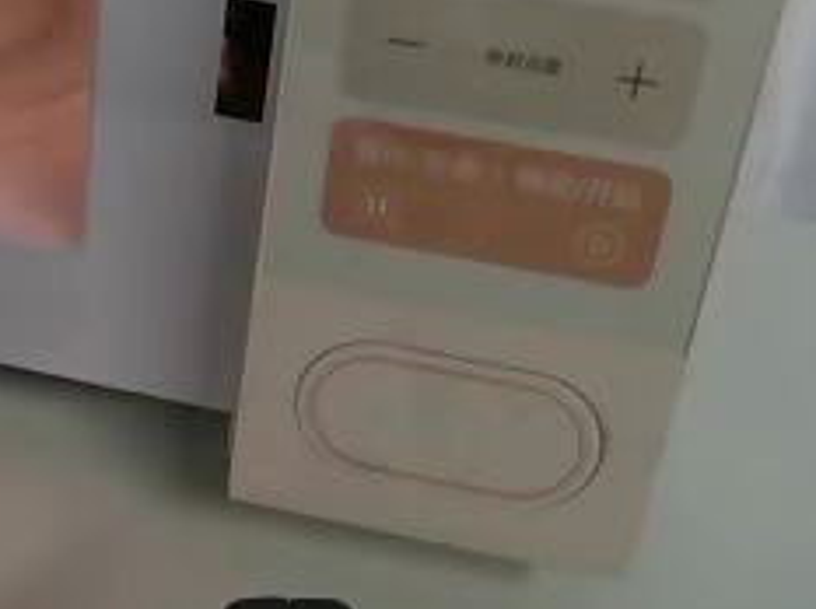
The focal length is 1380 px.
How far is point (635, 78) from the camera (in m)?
0.229
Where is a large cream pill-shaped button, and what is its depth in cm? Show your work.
Location: (474, 428)
Opposite edges: (298, 392), (600, 453)
Size in the image = sqrt((600 - 298)^2 + (453 - 392)^2) = 308 px
Physical size: about 5.8 cm
Distance from the camera = focal length * physical size / size in the image = 1380 * 5.8 / 308 = 26.0 cm
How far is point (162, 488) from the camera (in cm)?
30.4
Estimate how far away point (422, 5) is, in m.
0.233
